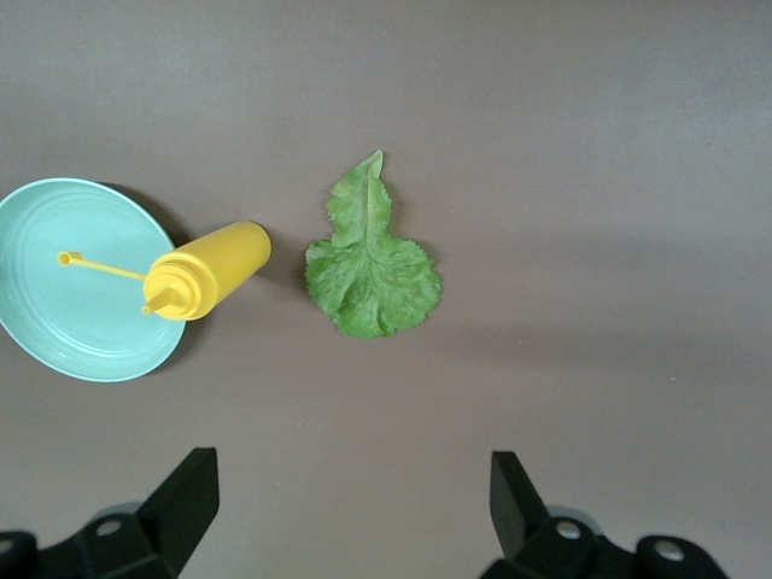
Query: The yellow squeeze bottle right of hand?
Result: No.
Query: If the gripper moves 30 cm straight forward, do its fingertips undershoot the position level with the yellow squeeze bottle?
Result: No.
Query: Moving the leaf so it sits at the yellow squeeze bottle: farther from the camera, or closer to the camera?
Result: Closer.
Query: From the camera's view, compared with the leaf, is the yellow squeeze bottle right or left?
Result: Left.
